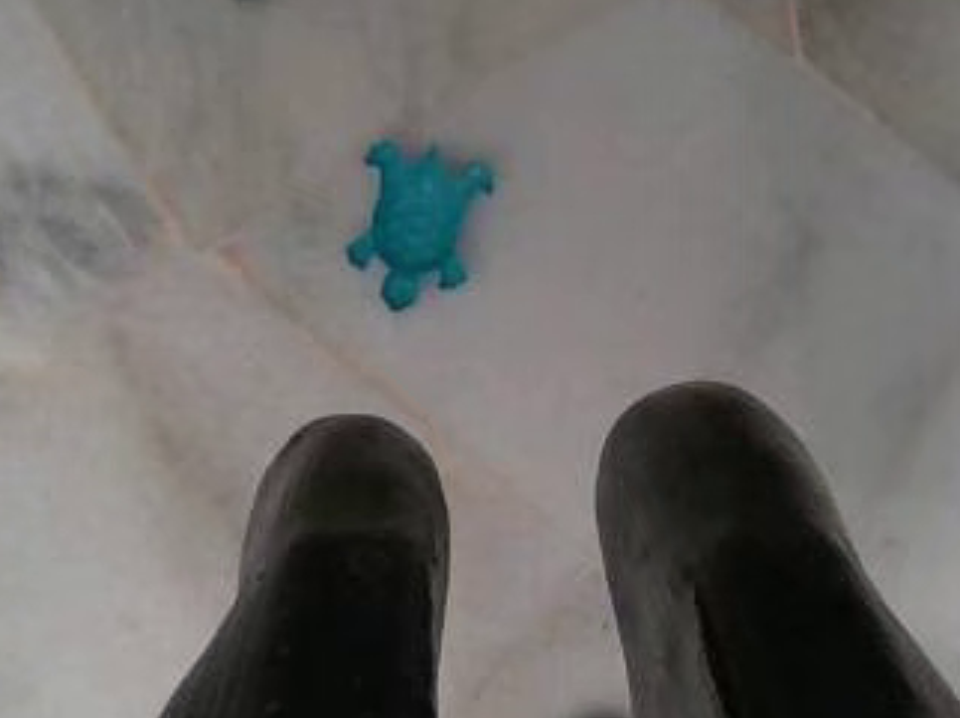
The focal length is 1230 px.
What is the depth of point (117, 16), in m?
0.685
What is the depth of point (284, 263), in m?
0.666
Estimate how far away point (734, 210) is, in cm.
66.0
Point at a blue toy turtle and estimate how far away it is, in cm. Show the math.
Position in the image: (418, 221)
Edge pixels: (401, 307), (435, 147)
Span in the image = √((435 - 401)² + (307 - 147)²) = 164 px
Physical span ≈ 9.0 cm
Distance = focal length · physical span / span in the image = 1230 · 9.0 / 164 = 67.5 cm
